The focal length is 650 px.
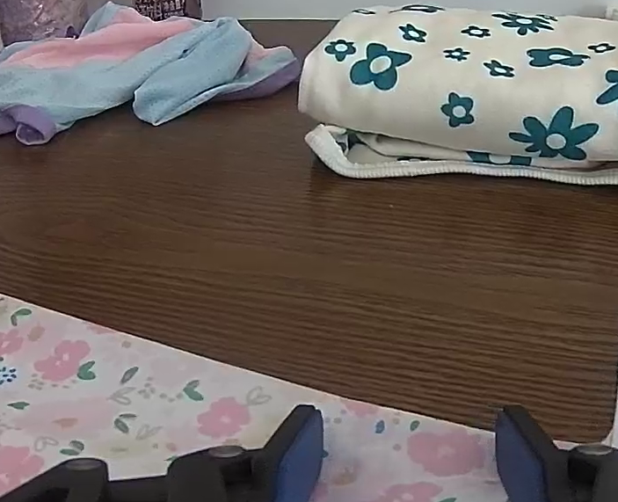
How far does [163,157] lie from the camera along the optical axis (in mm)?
335

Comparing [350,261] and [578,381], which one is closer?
[578,381]

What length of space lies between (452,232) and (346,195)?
0.053 m

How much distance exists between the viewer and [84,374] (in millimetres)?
190

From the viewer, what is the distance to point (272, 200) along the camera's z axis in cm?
28.6

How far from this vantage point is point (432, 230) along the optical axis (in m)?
0.255

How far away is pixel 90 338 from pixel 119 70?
0.252m

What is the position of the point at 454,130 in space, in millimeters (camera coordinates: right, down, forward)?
(62, -52, 276)

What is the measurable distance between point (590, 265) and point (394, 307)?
76 mm

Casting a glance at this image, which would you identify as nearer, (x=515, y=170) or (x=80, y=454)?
(x=80, y=454)

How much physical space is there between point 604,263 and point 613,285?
0.014 metres

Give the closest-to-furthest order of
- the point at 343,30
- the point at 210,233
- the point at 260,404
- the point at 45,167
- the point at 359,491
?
the point at 359,491
the point at 260,404
the point at 210,233
the point at 343,30
the point at 45,167

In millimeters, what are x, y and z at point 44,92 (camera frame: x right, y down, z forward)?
(-172, -100, 390)

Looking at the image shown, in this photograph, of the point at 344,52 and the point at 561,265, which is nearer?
the point at 561,265

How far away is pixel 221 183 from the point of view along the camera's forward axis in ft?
1.001

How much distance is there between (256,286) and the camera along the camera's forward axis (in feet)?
0.773

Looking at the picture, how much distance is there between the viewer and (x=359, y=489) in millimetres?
153

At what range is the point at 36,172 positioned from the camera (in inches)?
13.35

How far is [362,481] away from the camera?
0.505 ft

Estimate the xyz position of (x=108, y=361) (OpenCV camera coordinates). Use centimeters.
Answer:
(-6.2, 3.3, 19.5)

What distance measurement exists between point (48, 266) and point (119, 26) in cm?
24.2

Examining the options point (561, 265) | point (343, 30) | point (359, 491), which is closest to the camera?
point (359, 491)

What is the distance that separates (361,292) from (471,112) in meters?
0.099
